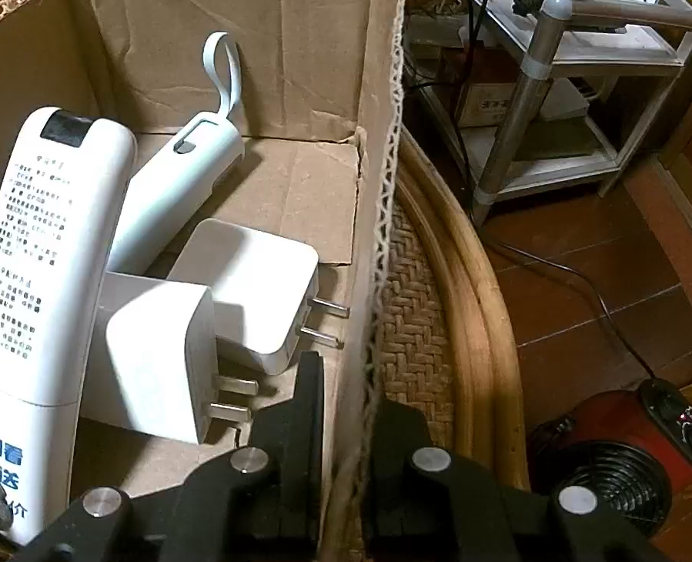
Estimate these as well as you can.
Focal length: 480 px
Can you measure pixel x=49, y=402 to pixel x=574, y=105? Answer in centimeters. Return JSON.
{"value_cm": 90.2}

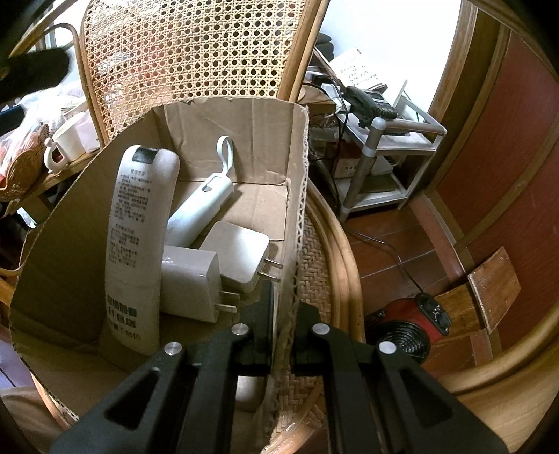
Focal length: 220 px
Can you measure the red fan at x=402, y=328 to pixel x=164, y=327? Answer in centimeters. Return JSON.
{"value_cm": 47.5}

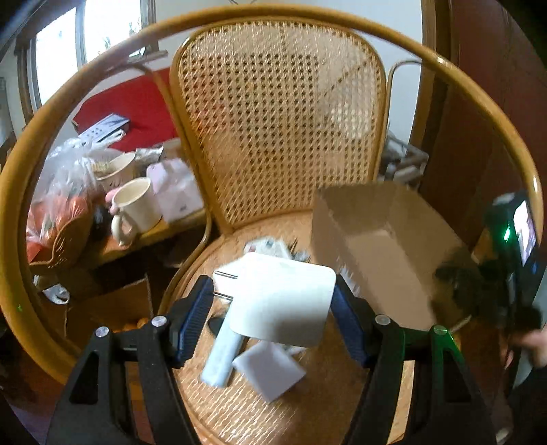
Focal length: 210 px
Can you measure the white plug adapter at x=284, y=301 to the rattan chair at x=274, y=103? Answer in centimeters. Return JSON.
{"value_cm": 30.9}

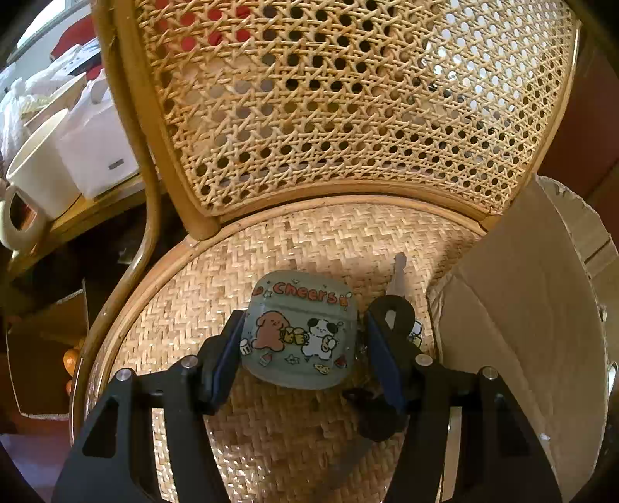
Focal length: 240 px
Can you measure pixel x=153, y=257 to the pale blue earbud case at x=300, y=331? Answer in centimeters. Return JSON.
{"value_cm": 12.5}

